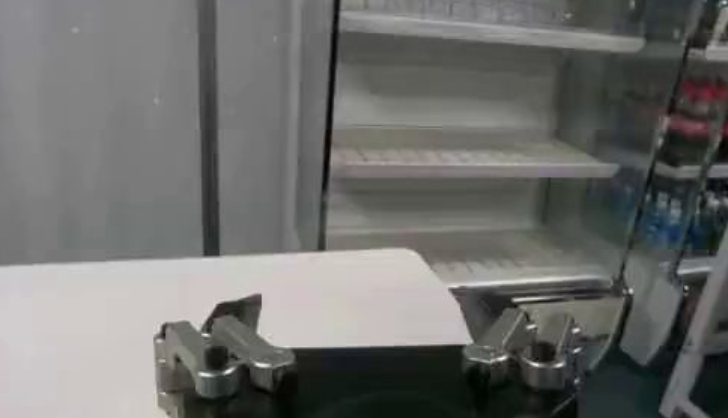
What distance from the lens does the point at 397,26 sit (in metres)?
1.167

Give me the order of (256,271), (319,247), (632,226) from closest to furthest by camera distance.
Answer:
1. (256,271)
2. (319,247)
3. (632,226)

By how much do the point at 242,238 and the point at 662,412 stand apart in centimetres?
150.5

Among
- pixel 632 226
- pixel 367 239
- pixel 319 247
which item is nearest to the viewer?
pixel 319 247

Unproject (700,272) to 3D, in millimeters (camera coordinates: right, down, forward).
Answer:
(1097, 208, 1643)

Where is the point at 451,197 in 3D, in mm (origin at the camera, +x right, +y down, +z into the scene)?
(313, -41, 1794)

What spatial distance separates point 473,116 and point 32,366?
1.564 metres

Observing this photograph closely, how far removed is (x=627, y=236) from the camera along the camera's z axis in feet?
4.914

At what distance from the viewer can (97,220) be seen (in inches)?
70.00

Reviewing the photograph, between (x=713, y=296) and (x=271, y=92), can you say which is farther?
(x=271, y=92)

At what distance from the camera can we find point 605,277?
5.137 ft

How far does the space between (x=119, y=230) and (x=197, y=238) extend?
28.0cm

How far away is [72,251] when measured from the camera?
179.4 cm

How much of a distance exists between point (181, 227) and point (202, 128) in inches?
15.37

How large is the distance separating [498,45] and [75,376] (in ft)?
5.274

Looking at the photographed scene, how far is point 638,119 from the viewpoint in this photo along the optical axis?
1465 mm

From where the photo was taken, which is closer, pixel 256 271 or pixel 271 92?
pixel 256 271

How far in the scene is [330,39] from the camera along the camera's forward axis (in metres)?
1.082

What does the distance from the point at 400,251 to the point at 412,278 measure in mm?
73

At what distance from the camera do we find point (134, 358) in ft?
1.483

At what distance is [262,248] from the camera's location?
1983 mm

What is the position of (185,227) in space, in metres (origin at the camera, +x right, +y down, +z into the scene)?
(-0.678, 0.071, 1.875)

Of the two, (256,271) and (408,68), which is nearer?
(256,271)
